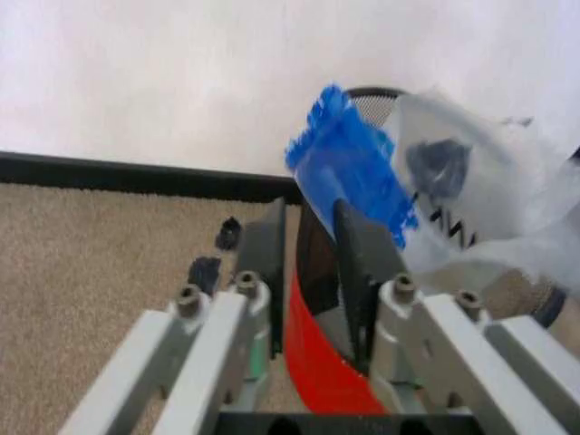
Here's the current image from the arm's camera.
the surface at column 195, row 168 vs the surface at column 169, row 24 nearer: The surface at column 169, row 24.
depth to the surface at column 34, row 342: 387mm.
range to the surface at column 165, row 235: 511mm.
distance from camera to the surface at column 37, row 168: 487mm.
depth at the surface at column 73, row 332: 402mm.
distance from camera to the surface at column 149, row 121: 464mm.
